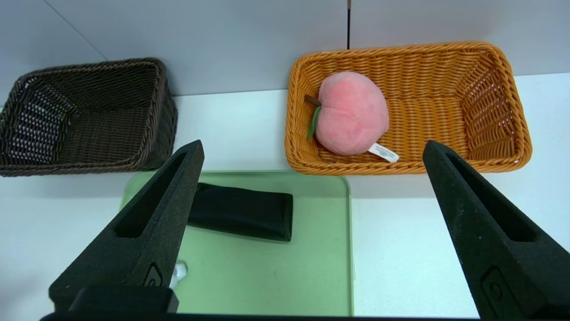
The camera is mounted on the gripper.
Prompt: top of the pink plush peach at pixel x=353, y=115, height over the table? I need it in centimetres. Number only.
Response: 10.5

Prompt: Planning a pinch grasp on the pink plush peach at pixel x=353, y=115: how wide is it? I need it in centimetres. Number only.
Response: 9.9

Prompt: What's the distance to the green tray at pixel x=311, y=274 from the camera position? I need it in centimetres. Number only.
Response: 40.3

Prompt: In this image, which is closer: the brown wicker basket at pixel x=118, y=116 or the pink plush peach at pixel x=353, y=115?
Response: pink plush peach

